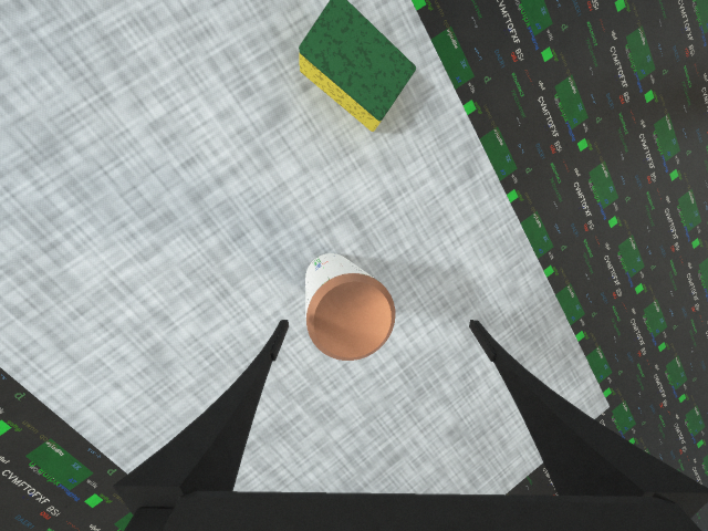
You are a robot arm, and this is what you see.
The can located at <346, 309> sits 14.4 centimeters from the camera.
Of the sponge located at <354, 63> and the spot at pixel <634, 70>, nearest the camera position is the sponge located at <354, 63>.
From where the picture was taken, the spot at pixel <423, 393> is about 31.8 centimeters away.
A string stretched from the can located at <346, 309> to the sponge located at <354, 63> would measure 21.3 centimeters.
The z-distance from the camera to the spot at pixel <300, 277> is 27.0 centimeters.
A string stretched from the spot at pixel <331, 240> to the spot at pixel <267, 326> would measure 11.4 centimeters.
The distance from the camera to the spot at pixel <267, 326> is 27.0 centimeters.
